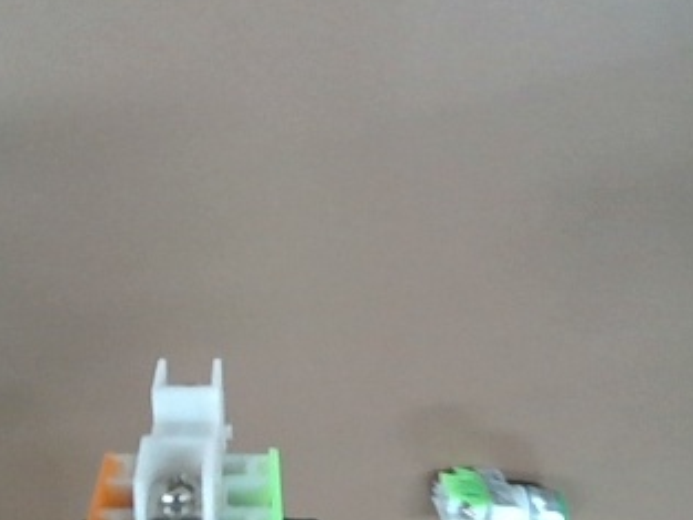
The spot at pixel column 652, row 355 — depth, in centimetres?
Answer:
46.3 centimetres.
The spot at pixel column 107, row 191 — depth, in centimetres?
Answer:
40.3 centimetres.
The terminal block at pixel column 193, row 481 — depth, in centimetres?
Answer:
12.1 centimetres.
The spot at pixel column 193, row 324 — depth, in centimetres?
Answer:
43.0 centimetres.
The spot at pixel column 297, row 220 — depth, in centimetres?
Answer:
41.8 centimetres.
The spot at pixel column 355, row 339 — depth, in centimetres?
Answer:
44.2 centimetres.
